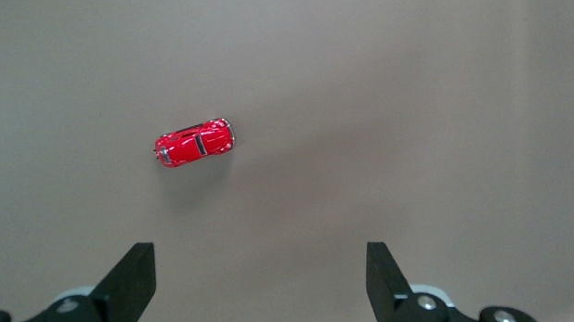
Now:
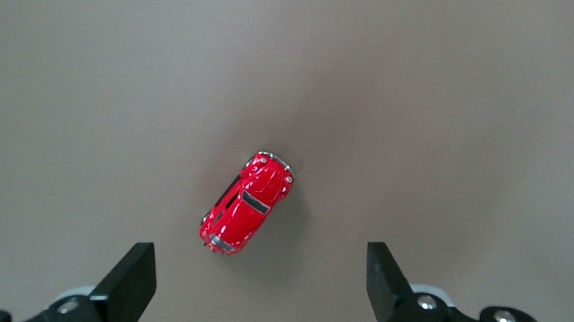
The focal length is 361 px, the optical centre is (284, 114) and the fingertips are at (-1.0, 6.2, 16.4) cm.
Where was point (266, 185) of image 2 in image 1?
[213, 139]
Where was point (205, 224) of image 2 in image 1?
[163, 138]
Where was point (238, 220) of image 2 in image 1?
[184, 148]
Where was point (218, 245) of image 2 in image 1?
[163, 155]
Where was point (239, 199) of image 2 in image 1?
[192, 137]
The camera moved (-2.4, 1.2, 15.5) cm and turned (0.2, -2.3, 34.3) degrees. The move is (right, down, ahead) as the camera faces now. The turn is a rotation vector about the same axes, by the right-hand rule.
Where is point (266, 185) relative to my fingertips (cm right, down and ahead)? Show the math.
Same point in image 1: (213, 139)
Lens distortion: small
With the camera's turn undone = (213, 139) rotated by (-0.2, 2.3, -34.3) degrees = (254, 171)
Disparity in y = 171 - 185 = -14 px
Pixels from centre = 171 - 114 = 57 px
Depth = (focal length * move down - pixels from centre * move ahead) / disparity = (361 * 1.2 - 57 * 15.5) / (-14) = (433.2 - 883.5) / (-14) = -450.3 / (-14) = 32.2 cm
Right of the camera = (x - centre x) * depth / focal length = (266 - 284) * 32.2 / 361 = -1.6 cm
Down from the camera = (y - centre y) * depth / focal length = (185 - 114) * 32.2 / 361 = 6.3 cm
From the fingertips = (right, down, depth) - fingertips = (-1.6, 6.3, 32.2) - (-1.0, 6.2, 16.4) = (-0.6, 0.1, 15.8) cm
Between the fingers? no
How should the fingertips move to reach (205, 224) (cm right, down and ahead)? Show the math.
Same point in image 1: (163, 138)
Lens distortion: small
With the camera's turn undone = (163, 138) rotated by (-0.2, 2.3, -34.3) degrees = (212, 198)
Disparity in y = 198 - 224 = -26 px
Pixels from centre = 198 - 114 = 84 px
Depth = (focal length * move down - pixels from centre * move ahead) / disparity = (361 * 1.2 - 84 * 15.5) / (-26) = (433.2 - 1302) / (-26) = -868.8 / (-26) = 33.4 cm
Right of the camera = (x - centre x) * depth / focal length = (205 - 284) * 33.4 / 361 = -7.3 cm
Down from the camera = (y - centre y) * depth / focal length = (224 - 114) * 33.4 / 361 = 10.2 cm
From the fingertips = (right, down, depth) - fingertips = (-7.3, 10.2, 33.4) - (-1.0, 6.2, 16.4) = (-6.3, 4.0, 17.0) cm
Between the fingers? no
